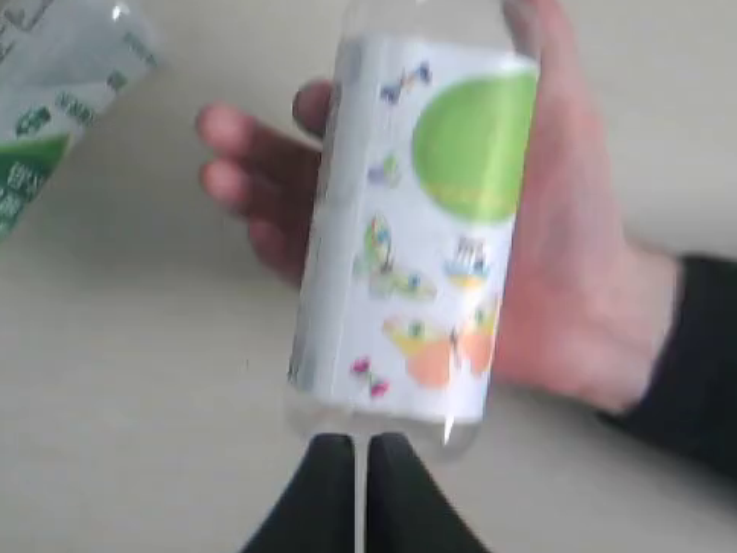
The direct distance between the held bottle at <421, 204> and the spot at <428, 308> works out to 1.0 in.
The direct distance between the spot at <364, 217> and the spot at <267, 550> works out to 4.5 in.
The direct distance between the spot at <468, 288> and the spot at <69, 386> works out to 9.8 in.
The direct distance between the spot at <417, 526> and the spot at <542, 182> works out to 6.7 in.
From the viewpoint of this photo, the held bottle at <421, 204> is 7.2 in away.
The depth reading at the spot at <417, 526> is 3.4 in.
